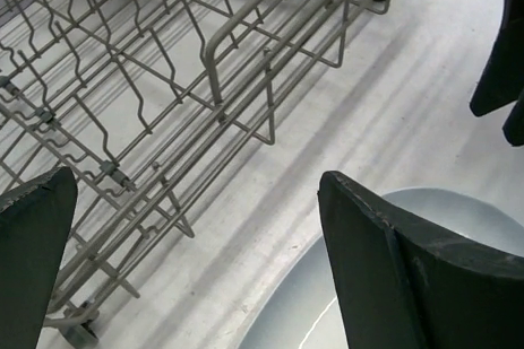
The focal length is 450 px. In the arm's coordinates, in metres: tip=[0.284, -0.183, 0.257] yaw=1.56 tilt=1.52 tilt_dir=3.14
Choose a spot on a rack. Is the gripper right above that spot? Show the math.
Rack: at (137, 83)
Spot straight below the gripper: (251, 324)
Offset right in the picture ≈ -0.118 m
Offset up in the picture ≈ 0.264 m
Picture right, in the arm's axes = (cos(yaw), sin(yaw)) = (cos(1.56), sin(1.56)) = (0.011, 1.000)
Picture up, in the arm's axes = (-sin(yaw), cos(yaw)) = (-1.000, 0.011)
Move = offset right × picture right + offset up × picture up = -0.118 × (0.011, 1.000) + 0.264 × (-1.000, 0.011) = (-0.265, -0.115) m
Goal = tip + move = (0.284, -0.183) + (-0.265, -0.115) = (0.019, -0.298) m
Distance to move = √((-0.265)² + (-0.115)²) = 0.289 m
Lined up (within 0.02 m)? 0.289 ≥ 0.02, so no
